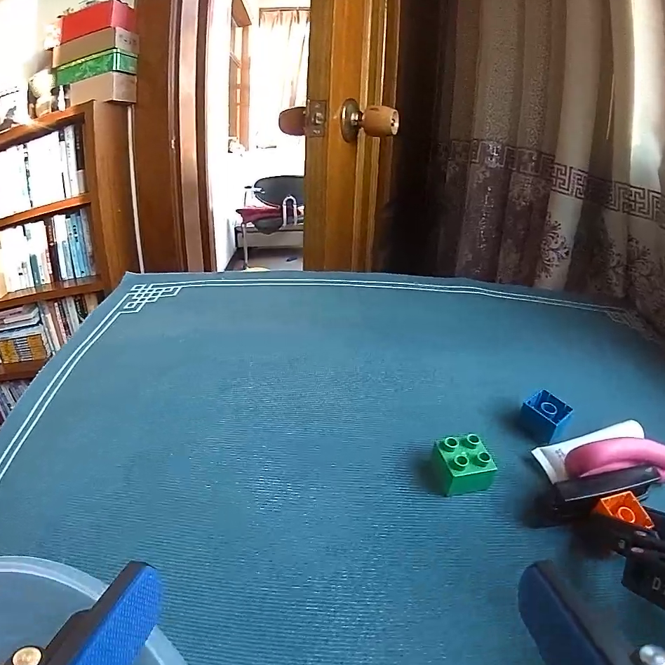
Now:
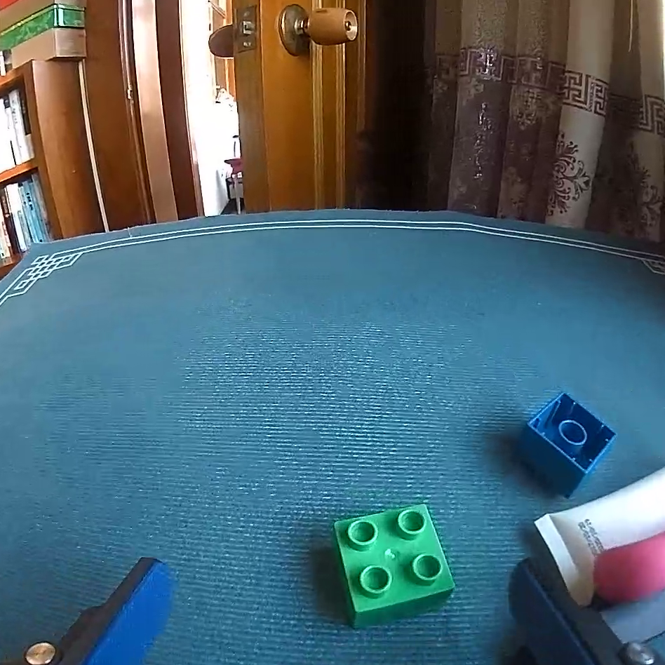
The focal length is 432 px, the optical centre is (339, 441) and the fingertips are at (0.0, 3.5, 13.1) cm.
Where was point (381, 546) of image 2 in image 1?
[460, 449]
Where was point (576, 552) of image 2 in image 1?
[553, 463]
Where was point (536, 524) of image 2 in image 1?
[531, 452]
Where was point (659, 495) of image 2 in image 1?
[599, 438]
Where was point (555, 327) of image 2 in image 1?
[538, 358]
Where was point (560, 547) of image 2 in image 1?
[545, 461]
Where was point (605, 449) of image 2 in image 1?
[567, 416]
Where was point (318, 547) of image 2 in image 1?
[416, 462]
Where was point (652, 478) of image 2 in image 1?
[597, 431]
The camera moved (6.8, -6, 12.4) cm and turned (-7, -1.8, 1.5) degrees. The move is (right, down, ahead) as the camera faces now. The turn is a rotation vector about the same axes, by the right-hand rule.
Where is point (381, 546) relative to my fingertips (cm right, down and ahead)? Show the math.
Match in image 1: (460, 449)
Lens distortion: small
With the camera's turn undone = (460, 449) rotated by (7, 1.8, -1.5) degrees = (475, 392)
Parallax in y = 392 − 546 = -154 px
Pixels from centre = 392 − 441 = -49 px
Depth = (focal length × move down − pixels from centre × move ahead) / parallax = (432 × (-6) − (-49) × 12.4) / (-154) = (-2592 − (-607.6)) / (-154) = -1984.4 / (-154) = 12.9 cm
Right of the camera = (x − centre x) × depth / focal length = (381 − 339) × 12.9 / 432 = 1.3 cm
Down from the camera = (y − centre y) × depth / focal length = (546 − 441) × 12.9 / 432 = 3.1 cm
From the fingertips = (right, down, depth) − fingertips = (1.3, 3.1, 12.9) − (0.0, 3.5, 13.1) = (1.3, -0.4, -0.2) cm
Between the fingers? yes
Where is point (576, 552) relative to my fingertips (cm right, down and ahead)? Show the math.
Match in image 1: (553, 463)
Lens distortion: too large to triangulate
Estimated depth ≈ 13.6 cm
Right of the camera ≈ 8.6 cm
Down from the camera ≈ 4.0 cm
From the fingertips = (right, down, depth) − fingertips = (8.6, 4.0, 13.6) − (0.0, 3.5, 13.1) = (8.6, 0.5, 0.5) cm
Between the fingers? no
